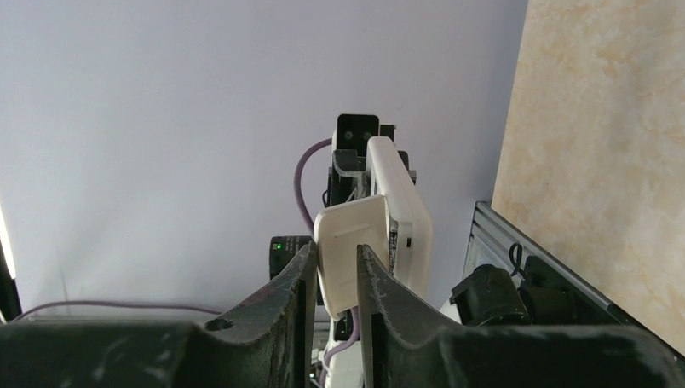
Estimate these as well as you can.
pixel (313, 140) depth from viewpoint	690 millimeters
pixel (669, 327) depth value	346 millimeters
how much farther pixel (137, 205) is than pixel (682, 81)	364 millimeters
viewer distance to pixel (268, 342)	64 millimeters
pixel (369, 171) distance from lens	224 millimeters
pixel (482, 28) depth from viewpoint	648 millimeters
